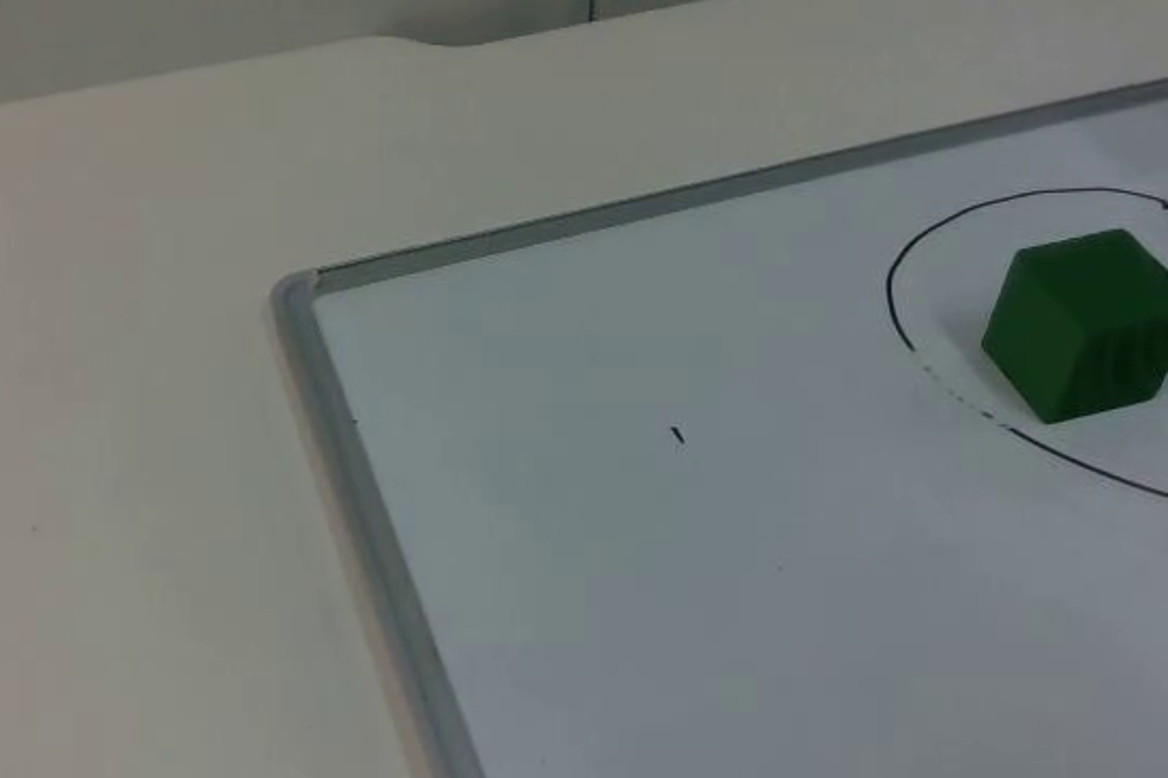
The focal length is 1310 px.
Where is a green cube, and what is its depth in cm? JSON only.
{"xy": [1083, 324], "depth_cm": 48.6}
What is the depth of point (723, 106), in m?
0.681
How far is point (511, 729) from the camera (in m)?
0.434
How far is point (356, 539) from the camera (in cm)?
49.2
